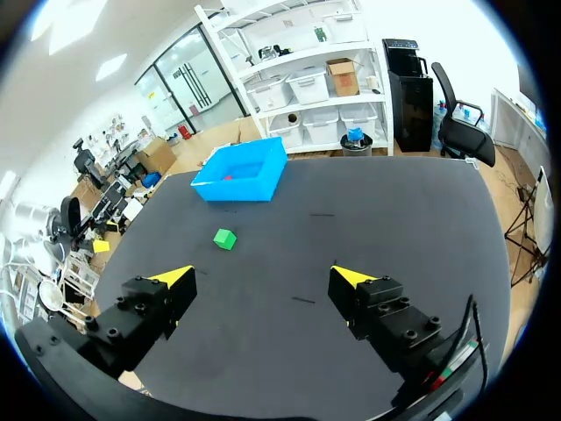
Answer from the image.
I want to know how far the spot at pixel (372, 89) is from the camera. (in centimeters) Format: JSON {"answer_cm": 106.4}
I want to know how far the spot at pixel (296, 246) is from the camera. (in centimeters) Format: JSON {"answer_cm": 31.7}
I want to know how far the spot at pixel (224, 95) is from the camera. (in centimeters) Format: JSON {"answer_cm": 320.9}
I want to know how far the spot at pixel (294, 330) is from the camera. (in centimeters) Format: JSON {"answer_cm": 21.9}
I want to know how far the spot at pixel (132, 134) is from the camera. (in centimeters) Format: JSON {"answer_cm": 347.0}
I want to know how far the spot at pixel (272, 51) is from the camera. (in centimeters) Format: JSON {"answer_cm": 106.4}
